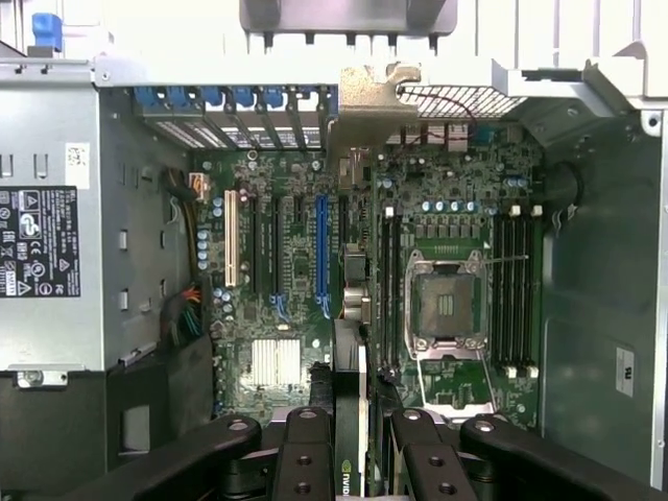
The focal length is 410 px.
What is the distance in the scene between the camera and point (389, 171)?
37.8 centimetres

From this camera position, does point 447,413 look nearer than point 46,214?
No

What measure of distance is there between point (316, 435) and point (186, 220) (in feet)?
1.025

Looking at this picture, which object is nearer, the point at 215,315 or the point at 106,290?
the point at 106,290

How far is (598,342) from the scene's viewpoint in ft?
0.985

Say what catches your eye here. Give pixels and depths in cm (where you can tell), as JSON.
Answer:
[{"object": "processor socket", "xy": [443, 309], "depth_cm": 38.3}, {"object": "gpu", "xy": [360, 354]}]

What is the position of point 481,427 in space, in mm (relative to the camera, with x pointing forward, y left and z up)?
(99, -36, -42)

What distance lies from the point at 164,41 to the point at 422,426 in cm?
42.6

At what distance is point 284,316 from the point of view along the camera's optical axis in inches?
14.98

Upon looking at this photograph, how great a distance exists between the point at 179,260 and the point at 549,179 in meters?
0.337

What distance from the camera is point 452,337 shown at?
383 mm

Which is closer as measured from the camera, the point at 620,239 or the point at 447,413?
the point at 620,239

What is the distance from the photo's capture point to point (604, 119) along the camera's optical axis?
252mm

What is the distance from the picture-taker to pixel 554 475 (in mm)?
81

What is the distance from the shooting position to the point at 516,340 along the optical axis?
383 mm

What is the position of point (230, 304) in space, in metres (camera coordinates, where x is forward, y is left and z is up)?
(0.382, 0.096, -0.046)

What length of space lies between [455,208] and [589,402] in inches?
7.41

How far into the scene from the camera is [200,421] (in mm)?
337
